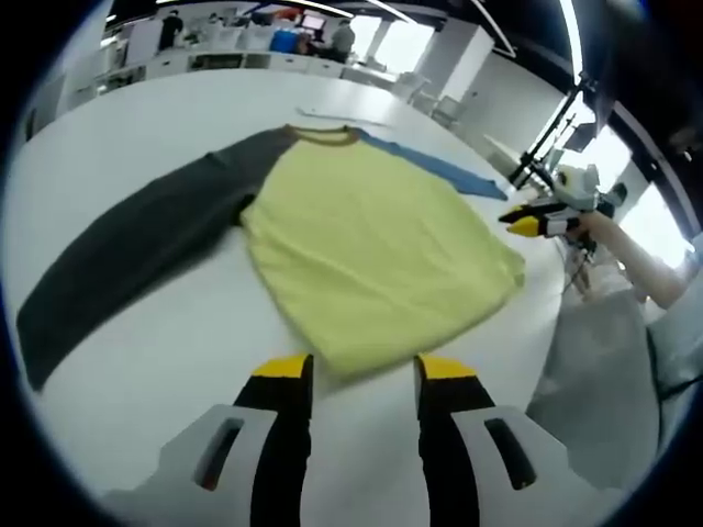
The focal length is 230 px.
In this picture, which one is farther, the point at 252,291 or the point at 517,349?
the point at 517,349

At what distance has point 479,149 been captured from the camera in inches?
161.14

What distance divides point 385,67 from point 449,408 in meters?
5.105

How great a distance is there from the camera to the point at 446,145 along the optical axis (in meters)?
0.645

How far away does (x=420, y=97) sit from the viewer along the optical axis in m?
2.793

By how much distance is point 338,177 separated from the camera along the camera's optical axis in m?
0.273

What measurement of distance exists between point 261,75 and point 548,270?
3.335 feet

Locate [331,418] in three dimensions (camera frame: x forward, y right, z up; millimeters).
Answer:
(116, -18, -97)

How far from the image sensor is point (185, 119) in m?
0.254

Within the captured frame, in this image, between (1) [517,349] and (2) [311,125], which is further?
(2) [311,125]

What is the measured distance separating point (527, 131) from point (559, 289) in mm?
4699

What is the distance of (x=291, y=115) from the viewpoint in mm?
369

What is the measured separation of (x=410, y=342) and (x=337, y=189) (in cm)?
17.9

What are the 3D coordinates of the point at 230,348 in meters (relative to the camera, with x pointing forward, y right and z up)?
(0.119, -0.080, -0.055)

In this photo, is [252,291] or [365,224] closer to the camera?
[252,291]

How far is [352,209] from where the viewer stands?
242 millimetres

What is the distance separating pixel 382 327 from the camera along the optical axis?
161mm

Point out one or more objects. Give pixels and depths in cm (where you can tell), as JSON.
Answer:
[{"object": "dark grey sleeve", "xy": [121, 258]}, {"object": "white table", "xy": [132, 362]}, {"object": "garment", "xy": [375, 246], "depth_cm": 21.8}]
